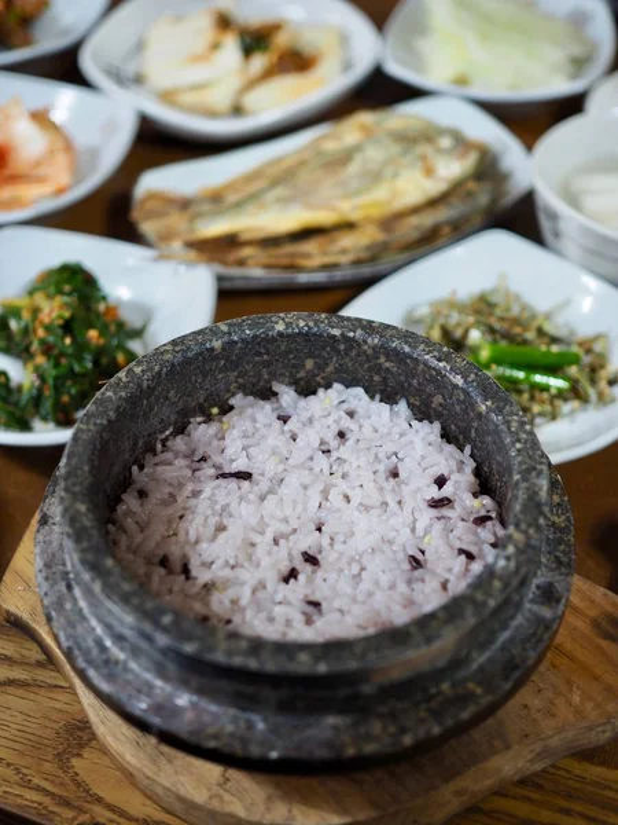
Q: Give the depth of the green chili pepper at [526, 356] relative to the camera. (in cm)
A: 63 cm.
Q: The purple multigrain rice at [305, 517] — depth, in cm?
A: 48 cm.
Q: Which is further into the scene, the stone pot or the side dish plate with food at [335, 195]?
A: The side dish plate with food.
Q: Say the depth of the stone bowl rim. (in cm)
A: 41 cm.
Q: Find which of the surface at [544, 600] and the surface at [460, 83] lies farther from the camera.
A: The surface at [460, 83].
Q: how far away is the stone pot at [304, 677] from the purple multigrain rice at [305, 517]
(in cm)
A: 8 cm.
